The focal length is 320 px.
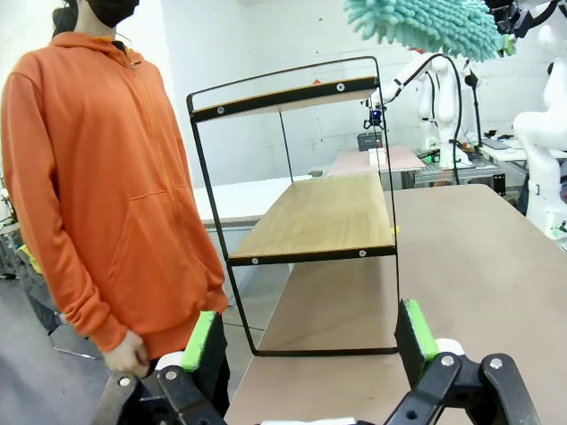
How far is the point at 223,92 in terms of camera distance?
2.540 meters

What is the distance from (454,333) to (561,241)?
28.45 inches

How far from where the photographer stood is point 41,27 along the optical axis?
1.265 meters

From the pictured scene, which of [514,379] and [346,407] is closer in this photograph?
[514,379]

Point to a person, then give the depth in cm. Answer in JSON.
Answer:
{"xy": [97, 176], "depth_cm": 49.3}

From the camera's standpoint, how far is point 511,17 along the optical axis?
0.394m

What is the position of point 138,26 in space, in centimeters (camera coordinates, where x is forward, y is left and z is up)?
(156.6, 86.1, 110.9)

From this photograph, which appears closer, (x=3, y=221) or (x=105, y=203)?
(x=105, y=203)

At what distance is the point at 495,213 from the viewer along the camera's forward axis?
0.741 meters

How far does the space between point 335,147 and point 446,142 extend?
1811mm

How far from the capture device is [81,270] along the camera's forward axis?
0.468 meters

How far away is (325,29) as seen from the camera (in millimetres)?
3147

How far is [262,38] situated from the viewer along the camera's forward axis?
3272 millimetres

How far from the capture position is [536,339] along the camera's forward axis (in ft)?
1.053

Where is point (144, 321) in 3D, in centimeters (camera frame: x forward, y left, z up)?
(56.7, 27.1, -21.2)

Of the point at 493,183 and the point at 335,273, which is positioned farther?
the point at 493,183

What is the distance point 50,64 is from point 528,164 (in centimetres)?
125.6

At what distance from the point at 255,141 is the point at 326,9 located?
67.14 inches
